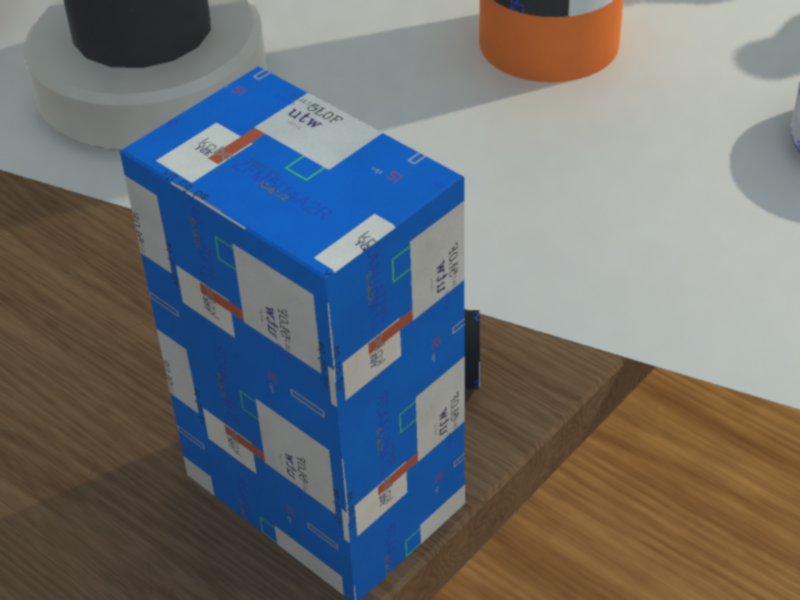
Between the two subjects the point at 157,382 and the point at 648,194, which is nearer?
the point at 157,382

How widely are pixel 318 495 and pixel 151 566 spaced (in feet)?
0.282

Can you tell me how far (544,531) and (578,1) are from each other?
2.551ft

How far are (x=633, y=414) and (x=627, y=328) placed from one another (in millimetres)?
902

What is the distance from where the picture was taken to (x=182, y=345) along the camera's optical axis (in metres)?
0.510

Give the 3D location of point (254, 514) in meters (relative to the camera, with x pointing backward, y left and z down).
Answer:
(-0.549, 0.055, 0.081)

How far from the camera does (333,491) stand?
48.9cm

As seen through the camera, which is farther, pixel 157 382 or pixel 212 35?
pixel 212 35

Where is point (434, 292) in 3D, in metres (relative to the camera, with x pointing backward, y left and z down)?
(-0.467, -0.011, -0.002)

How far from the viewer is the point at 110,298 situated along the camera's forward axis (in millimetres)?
651

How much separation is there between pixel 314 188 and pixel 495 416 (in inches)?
7.16

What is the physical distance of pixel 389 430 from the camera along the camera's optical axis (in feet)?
1.598

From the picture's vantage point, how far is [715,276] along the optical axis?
64.9 cm

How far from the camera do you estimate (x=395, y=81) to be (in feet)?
2.508

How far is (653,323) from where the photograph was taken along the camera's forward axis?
629 millimetres

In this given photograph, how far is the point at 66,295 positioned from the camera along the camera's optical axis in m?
0.654

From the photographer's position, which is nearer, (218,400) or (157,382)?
(218,400)
